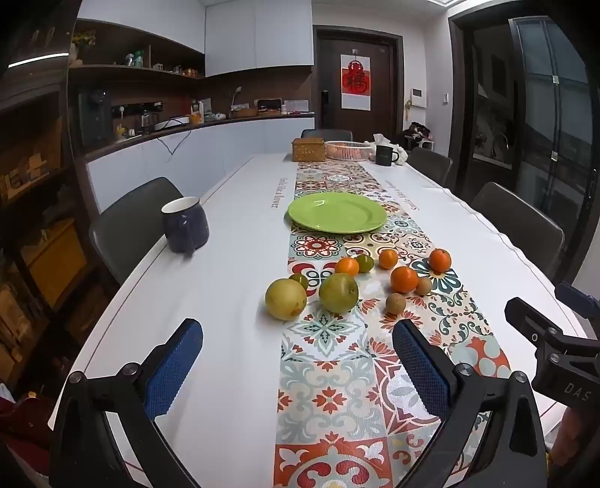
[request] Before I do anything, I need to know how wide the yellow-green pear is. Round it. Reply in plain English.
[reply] I'd say 5 centimetres.
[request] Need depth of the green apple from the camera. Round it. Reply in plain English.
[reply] It's 25 centimetres away.
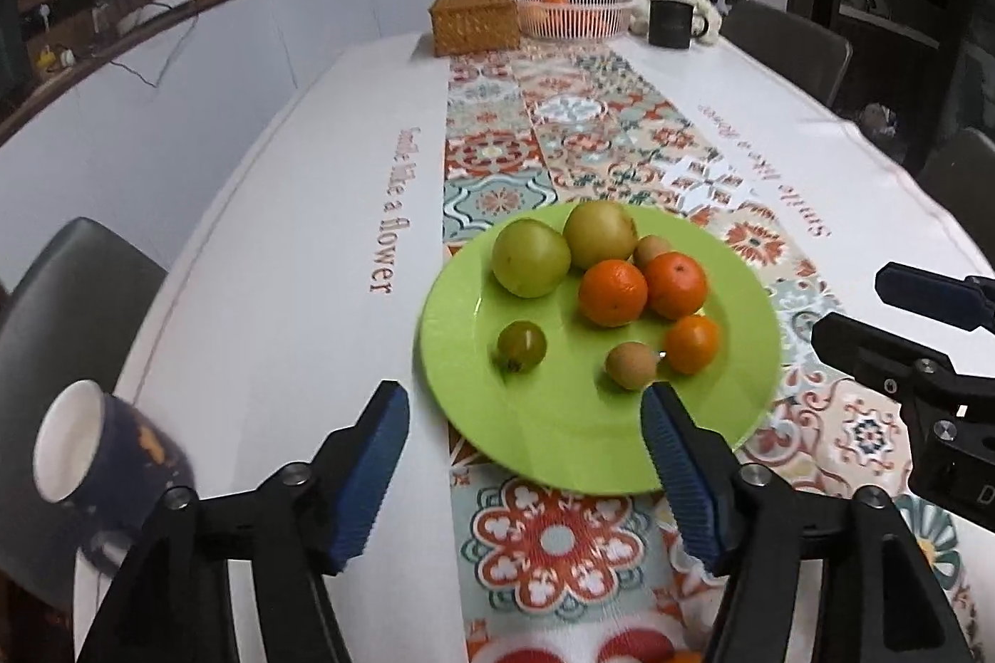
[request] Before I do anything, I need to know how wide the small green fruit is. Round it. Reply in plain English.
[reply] I'd say 3 centimetres.
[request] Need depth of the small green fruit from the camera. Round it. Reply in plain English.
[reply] It's 23 centimetres away.
